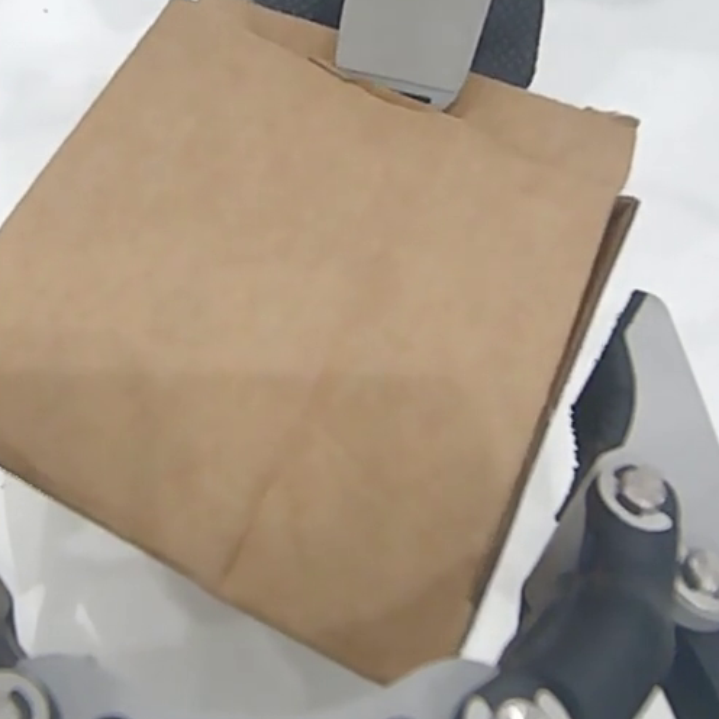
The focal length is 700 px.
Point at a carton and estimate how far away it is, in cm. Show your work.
Pixel: (290, 347)
Edges: (50, 162), (545, 423)
Size in the image = √((545 - 50)² + (423 - 162)²) = 560 px
Real size ≈ 8.2 cm
Depth = focal length · real size / size in the image = 700 · 8.2 / 560 = 10.2 cm
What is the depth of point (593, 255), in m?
0.101
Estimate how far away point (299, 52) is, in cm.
11.9
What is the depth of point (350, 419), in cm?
9.2
